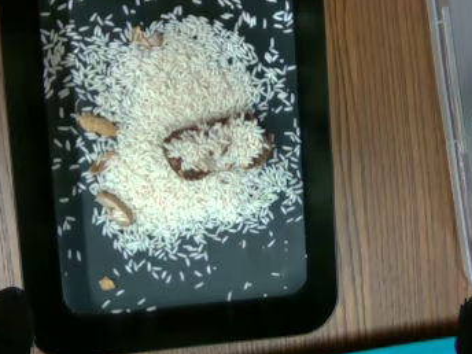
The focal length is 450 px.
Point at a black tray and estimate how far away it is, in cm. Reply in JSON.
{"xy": [283, 308], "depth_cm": 31.3}
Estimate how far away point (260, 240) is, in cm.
30.9
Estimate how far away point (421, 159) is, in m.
0.323
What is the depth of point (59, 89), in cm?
28.7
